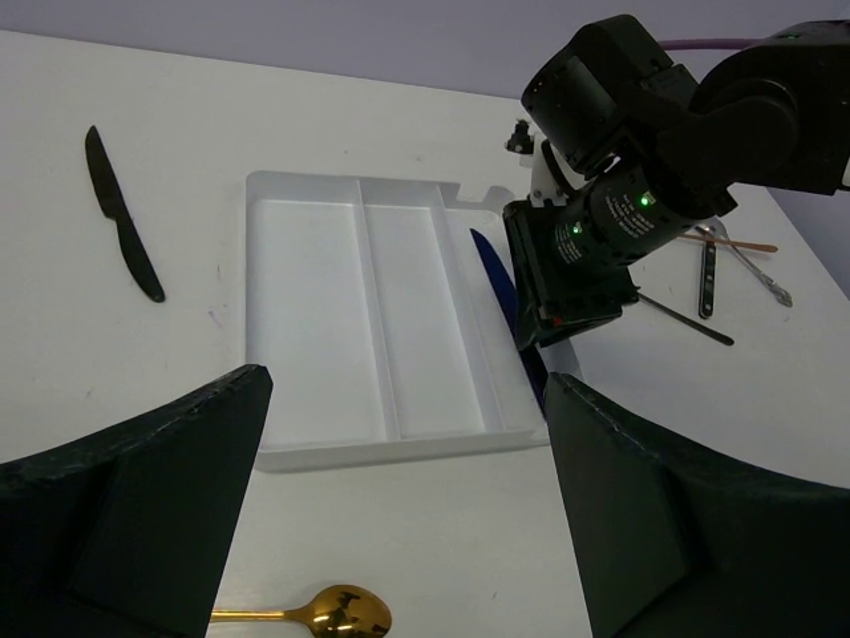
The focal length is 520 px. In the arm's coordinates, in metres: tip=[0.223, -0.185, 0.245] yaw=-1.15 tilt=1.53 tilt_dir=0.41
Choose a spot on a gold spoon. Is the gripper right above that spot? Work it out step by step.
Gold spoon: pixel (343, 610)
Spot straight below the gripper: (312, 562)
Error right in the picture ≈ 0.022 m
Error up in the picture ≈ -0.027 m
Picture right, in the arm's axes = (cos(yaw), sin(yaw)) = (cos(-1.15), sin(-1.15)) = (0.408, -0.913)
Picture up, in the arm's axes = (-sin(yaw), cos(yaw)) = (0.913, 0.408)
Move = error right × picture right + error up × picture up = 0.022 × (0.408, -0.913) + (-0.027) × (0.913, 0.408) = (-0.016, -0.031) m
Goal = tip + move = (0.223, -0.185) + (-0.016, -0.031) = (0.207, -0.216) m
Length of the move = √((-0.016)² + (-0.031)²) = 0.035 m
Lined up (within 0.02 m)? 0.035 ≥ 0.02, so no
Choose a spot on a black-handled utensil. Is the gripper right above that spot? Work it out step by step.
Black-handled utensil: pixel (104, 180)
Spot straight below the gripper: (312, 562)
Error right in the picture ≈ -0.222 m
Error up in the picture ≈ 0.293 m
Picture right, in the arm's axes = (cos(yaw), sin(yaw)) = (cos(-1.15), sin(-1.15)) = (0.408, -0.913)
Picture up, in the arm's axes = (-sin(yaw), cos(yaw)) = (0.913, 0.408)
Move = error right × picture right + error up × picture up = -0.222 × (0.408, -0.913) + 0.293 × (0.913, 0.408) = (0.177, 0.322) m
Goal = tip + move = (0.223, -0.185) + (0.177, 0.322) = (0.400, 0.137) m
Length of the move = √(0.177² + 0.322²) = 0.367 m
Lined up (within 0.02 m)? 0.367 ≥ 0.02, so no
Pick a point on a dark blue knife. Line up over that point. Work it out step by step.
Dark blue knife: pixel (500, 279)
Spot straight below the gripper: (312, 562)
Error right in the picture ≈ 0.142 m
Error up in the picture ≈ 0.259 m
Picture right, in the arm's axes = (cos(yaw), sin(yaw)) = (cos(-1.15), sin(-1.15)) = (0.408, -0.913)
Picture up, in the arm's axes = (-sin(yaw), cos(yaw)) = (0.913, 0.408)
Move = error right × picture right + error up × picture up = 0.142 × (0.408, -0.913) + 0.259 × (0.913, 0.408) = (0.294, -0.024) m
Goal = tip + move = (0.223, -0.185) + (0.294, -0.024) = (0.517, -0.209) m
Length of the move = √(0.294² + (-0.024)²) = 0.295 m
Lined up to begin with (within 0.02 m)? 0.295 ≥ 0.02, so no
